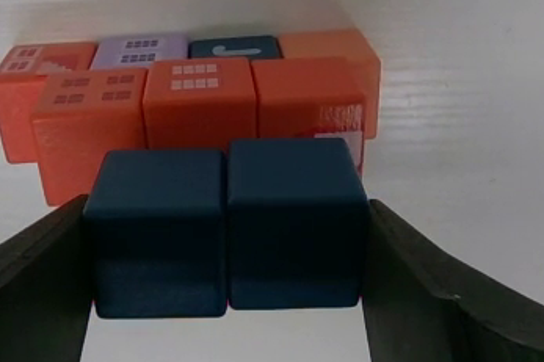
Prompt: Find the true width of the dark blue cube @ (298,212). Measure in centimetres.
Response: 3.0 cm.

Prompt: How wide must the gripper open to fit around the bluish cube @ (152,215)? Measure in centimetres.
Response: 3.0 cm.

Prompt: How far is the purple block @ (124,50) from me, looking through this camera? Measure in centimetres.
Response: 19.9 cm.

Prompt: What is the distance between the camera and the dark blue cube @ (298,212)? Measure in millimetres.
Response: 129 mm.

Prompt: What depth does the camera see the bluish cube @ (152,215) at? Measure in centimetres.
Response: 12.8 cm.

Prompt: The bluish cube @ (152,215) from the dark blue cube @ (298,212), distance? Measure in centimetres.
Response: 3.0 cm.

